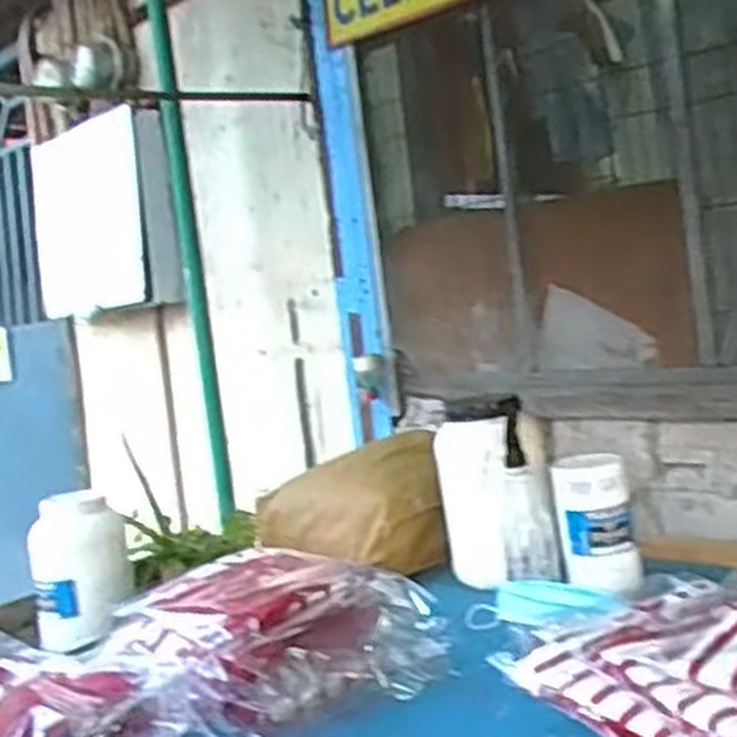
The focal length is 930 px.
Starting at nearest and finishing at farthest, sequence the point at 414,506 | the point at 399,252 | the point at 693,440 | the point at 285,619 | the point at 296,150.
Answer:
1. the point at 285,619
2. the point at 414,506
3. the point at 693,440
4. the point at 399,252
5. the point at 296,150

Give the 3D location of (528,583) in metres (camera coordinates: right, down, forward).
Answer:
(0.206, 0.275, 1.233)

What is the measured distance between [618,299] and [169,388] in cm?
159.0

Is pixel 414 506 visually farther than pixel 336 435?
No

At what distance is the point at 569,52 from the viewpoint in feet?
5.58

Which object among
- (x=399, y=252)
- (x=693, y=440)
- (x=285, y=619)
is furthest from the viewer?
(x=399, y=252)

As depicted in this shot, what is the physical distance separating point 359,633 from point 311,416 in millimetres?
1300

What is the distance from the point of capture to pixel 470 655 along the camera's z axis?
110.8 cm

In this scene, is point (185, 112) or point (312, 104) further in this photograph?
point (185, 112)

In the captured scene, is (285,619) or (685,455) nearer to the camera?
(285,619)

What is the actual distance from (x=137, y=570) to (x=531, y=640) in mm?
887

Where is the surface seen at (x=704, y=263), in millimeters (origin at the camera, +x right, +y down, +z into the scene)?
(575, -180, 1584)

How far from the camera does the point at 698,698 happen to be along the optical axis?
78.2 centimetres

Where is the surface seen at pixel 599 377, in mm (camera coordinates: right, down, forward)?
(418, 14, 1694)

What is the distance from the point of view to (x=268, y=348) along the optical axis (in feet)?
8.04

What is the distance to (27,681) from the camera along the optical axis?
1.11 metres

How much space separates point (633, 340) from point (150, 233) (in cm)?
150.0

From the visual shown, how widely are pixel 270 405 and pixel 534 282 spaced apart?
88.3 cm

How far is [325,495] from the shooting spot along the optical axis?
152.6cm

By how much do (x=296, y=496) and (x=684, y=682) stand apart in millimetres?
862

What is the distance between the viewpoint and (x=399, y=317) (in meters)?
2.05

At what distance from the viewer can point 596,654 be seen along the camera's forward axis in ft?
2.88

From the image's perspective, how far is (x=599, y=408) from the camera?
1.68 meters
